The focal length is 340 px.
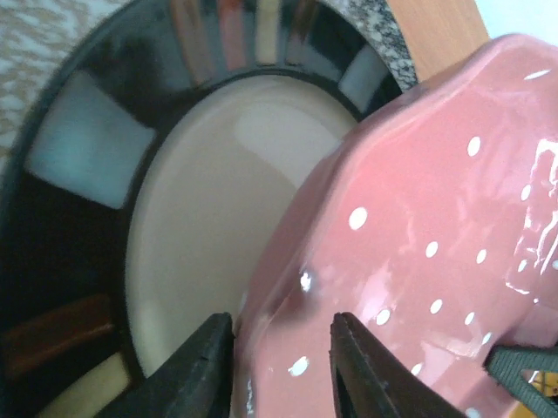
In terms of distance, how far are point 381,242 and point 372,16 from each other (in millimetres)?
162

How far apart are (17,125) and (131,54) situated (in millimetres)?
38

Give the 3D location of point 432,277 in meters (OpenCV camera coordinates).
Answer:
(0.067, 0.029, 0.145)

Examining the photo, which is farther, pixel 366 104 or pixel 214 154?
pixel 366 104

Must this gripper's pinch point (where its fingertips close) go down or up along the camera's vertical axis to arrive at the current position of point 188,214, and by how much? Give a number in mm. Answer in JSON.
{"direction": "up", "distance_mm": 33}

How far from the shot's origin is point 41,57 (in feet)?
0.325

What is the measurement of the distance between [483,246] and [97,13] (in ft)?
0.588

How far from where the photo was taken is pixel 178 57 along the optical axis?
0.106 m

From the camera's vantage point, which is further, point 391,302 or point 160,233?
point 391,302

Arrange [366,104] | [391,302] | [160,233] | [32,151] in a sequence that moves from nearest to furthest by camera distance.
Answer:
[32,151]
[160,233]
[391,302]
[366,104]

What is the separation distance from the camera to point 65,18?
0.341 feet

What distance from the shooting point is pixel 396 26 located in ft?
0.727

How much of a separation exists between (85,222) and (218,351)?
48 mm

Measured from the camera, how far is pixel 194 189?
4.80 inches

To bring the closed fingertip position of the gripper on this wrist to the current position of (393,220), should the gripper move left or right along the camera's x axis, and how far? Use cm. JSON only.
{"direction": "right", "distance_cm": 4.1}

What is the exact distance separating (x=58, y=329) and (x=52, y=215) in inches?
1.08

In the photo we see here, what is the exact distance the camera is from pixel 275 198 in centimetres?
14.8

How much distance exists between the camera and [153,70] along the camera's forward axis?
0.326 ft

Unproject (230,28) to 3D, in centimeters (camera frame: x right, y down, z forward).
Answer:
(-1.6, -6.4, 11.9)

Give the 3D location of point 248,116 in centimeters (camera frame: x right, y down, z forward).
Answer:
(-1.1, -3.8, 13.9)

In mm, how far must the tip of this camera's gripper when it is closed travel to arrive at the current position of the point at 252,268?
46

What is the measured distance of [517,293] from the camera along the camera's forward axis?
178 mm

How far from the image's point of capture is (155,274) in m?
0.109

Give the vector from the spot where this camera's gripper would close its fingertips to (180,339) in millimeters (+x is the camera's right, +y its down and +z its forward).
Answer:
(-34, 9, 20)

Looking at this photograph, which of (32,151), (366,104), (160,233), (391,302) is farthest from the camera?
(366,104)

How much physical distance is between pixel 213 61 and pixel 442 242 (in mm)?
114

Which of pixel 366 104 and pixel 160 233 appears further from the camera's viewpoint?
pixel 366 104
